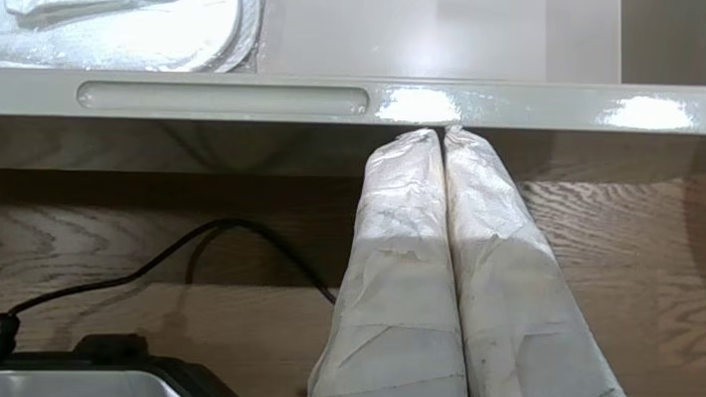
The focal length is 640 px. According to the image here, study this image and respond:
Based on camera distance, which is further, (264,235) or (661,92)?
(264,235)

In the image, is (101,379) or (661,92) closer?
(661,92)

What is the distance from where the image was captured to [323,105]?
27.0 centimetres

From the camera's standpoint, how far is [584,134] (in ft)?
0.896

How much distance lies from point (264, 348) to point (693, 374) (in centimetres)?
56.1

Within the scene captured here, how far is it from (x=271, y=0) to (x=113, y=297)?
0.538 m

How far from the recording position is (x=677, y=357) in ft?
2.705

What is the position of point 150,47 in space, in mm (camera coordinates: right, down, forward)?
(-135, -101, 438)

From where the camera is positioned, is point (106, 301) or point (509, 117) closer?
point (509, 117)

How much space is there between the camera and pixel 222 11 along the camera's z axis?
43.9cm

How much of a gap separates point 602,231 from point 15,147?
704 millimetres

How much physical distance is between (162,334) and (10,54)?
0.493m

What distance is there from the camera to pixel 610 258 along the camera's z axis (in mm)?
838

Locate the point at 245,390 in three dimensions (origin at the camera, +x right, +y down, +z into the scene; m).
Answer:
(-0.138, 0.248, 0.844)

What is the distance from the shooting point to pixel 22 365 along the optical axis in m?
0.624

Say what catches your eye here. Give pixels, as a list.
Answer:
- black cable (143, 272)

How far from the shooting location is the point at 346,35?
469mm

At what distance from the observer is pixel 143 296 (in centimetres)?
85.9
